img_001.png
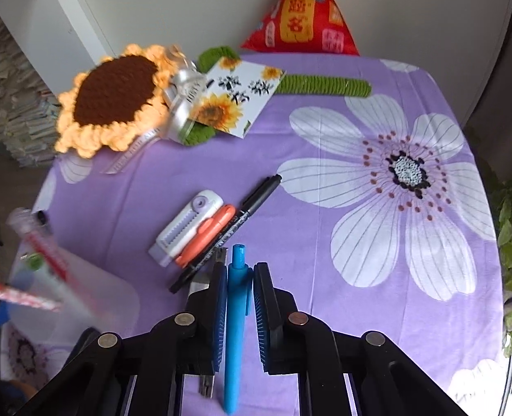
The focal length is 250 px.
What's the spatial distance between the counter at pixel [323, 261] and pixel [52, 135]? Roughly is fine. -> 123 centimetres
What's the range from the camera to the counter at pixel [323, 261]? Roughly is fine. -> 19 centimetres
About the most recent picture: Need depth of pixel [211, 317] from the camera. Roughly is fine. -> 8 centimetres
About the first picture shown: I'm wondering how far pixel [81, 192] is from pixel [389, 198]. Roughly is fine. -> 35 centimetres
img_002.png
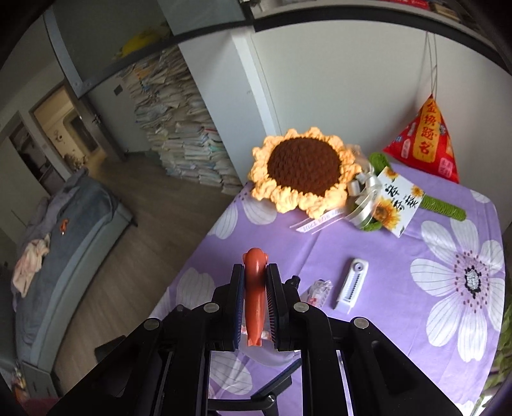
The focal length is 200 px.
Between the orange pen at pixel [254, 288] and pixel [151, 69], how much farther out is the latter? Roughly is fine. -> 60 centimetres
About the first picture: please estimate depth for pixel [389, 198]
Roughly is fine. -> 21 centimetres
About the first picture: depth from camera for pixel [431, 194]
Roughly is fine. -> 21 centimetres
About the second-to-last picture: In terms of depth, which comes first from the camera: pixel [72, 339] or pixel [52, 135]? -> pixel [72, 339]
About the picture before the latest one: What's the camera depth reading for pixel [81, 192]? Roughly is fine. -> 26 centimetres
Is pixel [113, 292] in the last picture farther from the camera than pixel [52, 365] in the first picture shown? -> yes
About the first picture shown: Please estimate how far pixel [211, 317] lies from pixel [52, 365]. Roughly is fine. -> 24 centimetres
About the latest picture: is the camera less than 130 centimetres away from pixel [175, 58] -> yes
